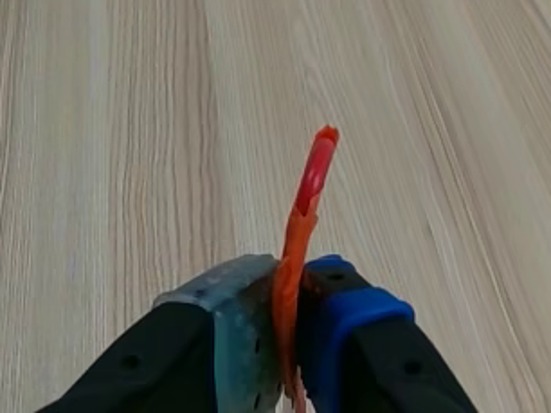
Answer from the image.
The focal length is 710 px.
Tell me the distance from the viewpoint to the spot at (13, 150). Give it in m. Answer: Approximately 0.518m.
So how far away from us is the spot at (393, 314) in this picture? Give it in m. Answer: Approximately 0.103m.
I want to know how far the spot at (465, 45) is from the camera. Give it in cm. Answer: Approximately 63.3cm.
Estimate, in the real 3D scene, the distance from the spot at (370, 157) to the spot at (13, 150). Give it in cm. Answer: Approximately 25.4cm.
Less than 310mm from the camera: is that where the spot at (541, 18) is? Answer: No.
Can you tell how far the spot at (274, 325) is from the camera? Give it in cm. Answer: Approximately 12.3cm.
